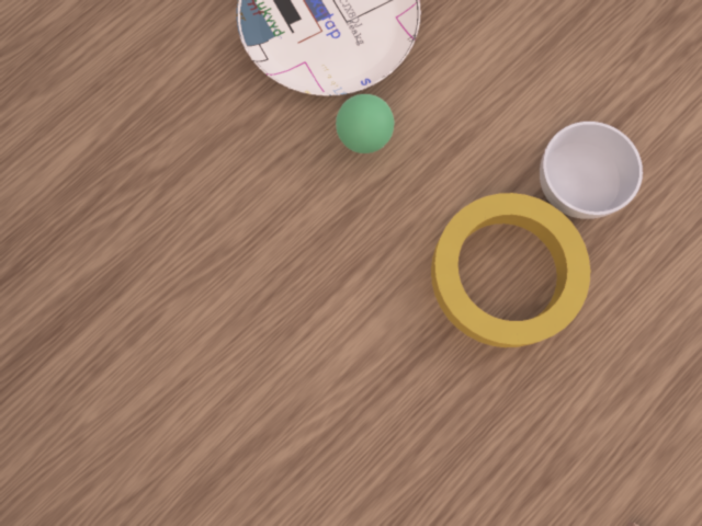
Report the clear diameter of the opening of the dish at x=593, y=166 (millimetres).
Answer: Around 66 mm.
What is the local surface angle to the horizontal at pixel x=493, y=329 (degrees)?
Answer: Around 0 deg.
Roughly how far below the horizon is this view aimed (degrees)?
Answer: Around 78 deg.
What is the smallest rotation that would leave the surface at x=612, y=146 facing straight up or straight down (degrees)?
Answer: Around 77 deg.
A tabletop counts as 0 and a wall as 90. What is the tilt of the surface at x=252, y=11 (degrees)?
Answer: Around 21 deg.
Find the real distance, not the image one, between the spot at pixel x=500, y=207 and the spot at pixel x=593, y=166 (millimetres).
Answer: Around 89 mm.
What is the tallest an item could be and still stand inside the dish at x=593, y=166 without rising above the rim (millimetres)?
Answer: Around 24 mm.
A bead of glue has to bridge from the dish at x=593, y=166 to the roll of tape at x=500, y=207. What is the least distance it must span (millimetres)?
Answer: Around 5 mm.
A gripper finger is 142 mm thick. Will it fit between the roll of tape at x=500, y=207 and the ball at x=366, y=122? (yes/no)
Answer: No.
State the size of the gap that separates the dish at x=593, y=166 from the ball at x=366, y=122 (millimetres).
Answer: Around 110 mm.
